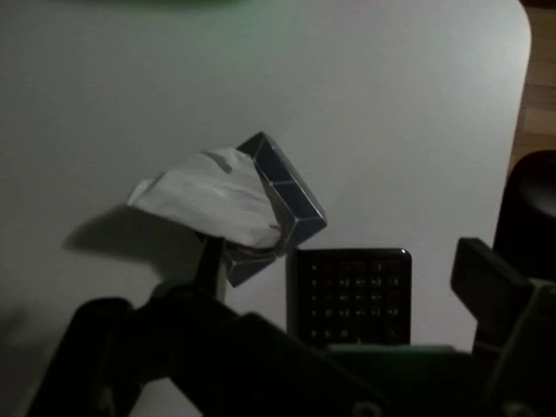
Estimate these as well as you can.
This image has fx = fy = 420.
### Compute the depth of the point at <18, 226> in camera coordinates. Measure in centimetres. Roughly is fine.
Looks like 57 cm.

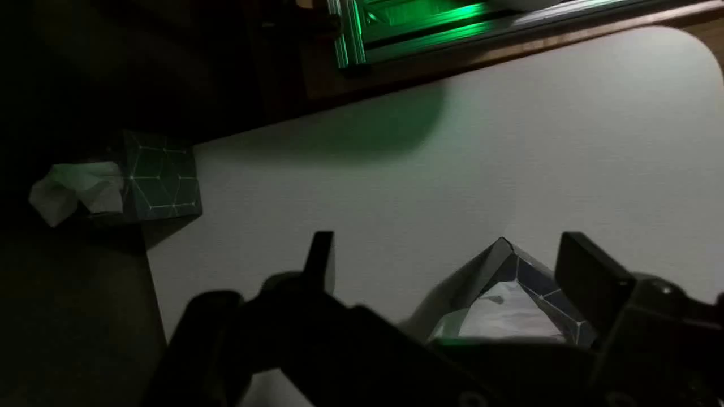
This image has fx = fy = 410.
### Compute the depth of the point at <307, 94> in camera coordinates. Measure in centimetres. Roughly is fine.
Looks like 58 cm.

